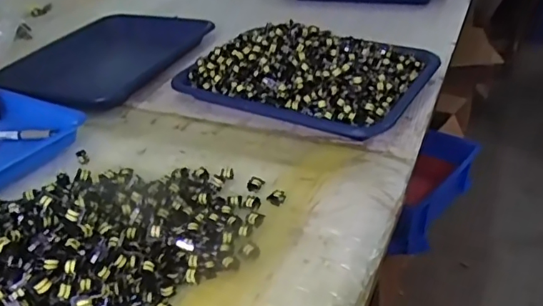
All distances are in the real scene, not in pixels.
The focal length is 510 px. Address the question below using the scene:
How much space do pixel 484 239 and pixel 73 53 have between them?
1.11m

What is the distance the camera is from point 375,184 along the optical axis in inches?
20.64

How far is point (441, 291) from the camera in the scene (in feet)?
4.06

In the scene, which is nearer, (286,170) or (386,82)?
(286,170)

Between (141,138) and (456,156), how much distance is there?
605 mm

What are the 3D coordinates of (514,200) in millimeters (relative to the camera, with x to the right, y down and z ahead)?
(735, 144, 1542)

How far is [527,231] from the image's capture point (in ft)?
4.91

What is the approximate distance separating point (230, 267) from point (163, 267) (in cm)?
5.5

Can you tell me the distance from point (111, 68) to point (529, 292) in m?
1.10

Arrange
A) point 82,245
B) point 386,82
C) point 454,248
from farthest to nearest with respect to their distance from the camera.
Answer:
point 454,248
point 386,82
point 82,245

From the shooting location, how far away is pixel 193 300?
40.4 cm

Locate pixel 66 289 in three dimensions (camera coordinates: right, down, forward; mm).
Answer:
(-146, 97, 364)

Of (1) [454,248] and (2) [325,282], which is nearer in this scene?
(2) [325,282]

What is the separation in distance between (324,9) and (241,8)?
0.20 meters

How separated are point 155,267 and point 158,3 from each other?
3.224 ft

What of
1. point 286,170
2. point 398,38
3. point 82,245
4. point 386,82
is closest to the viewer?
point 82,245

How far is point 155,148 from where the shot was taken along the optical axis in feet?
2.01

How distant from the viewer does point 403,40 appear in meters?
1.05

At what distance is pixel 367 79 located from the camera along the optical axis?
650 millimetres

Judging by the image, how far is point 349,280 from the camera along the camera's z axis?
433mm

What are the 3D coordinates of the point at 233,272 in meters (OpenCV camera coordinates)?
(-0.032, 0.099, 0.424)

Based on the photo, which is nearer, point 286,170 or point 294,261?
point 294,261

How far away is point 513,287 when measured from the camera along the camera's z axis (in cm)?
126.6
